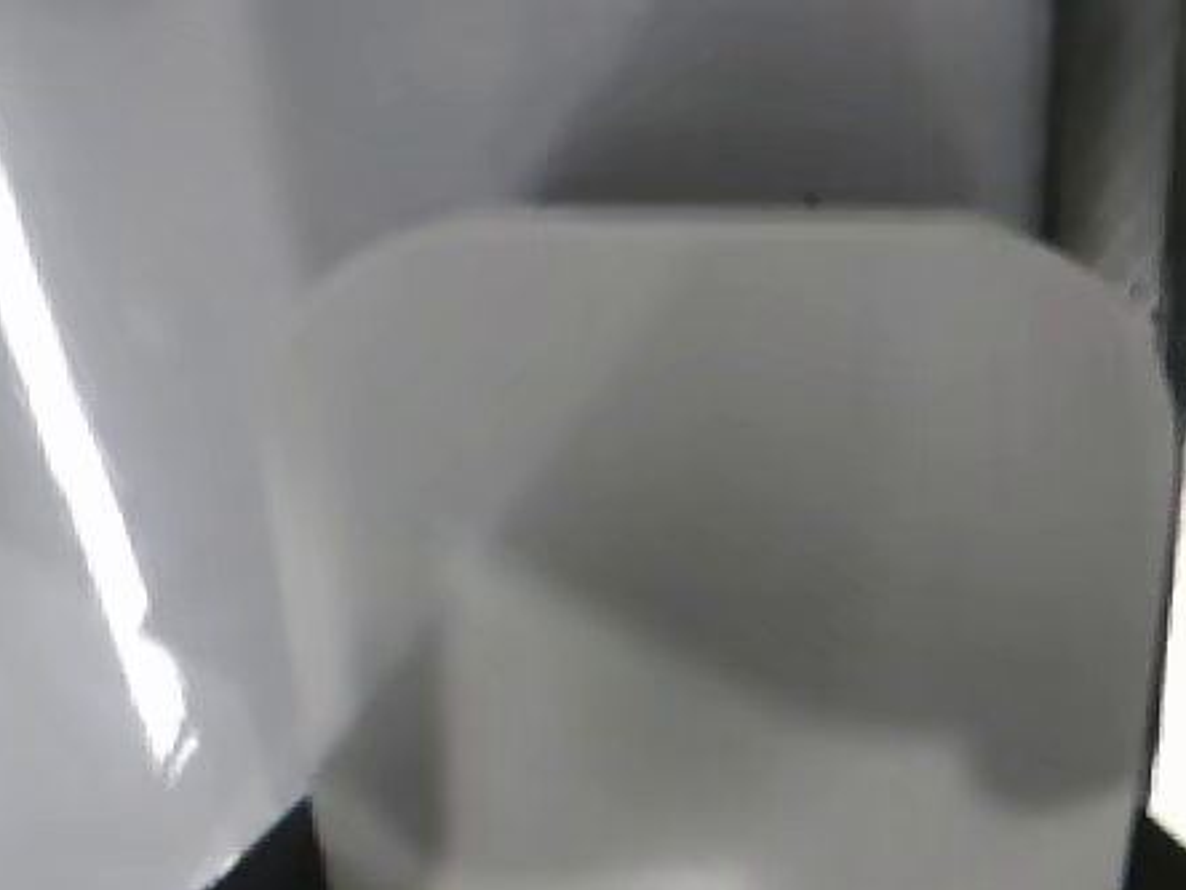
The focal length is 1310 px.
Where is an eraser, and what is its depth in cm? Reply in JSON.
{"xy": [730, 725], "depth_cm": 9.6}
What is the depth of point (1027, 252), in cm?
8.5
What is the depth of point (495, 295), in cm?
8.8
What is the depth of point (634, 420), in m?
0.089
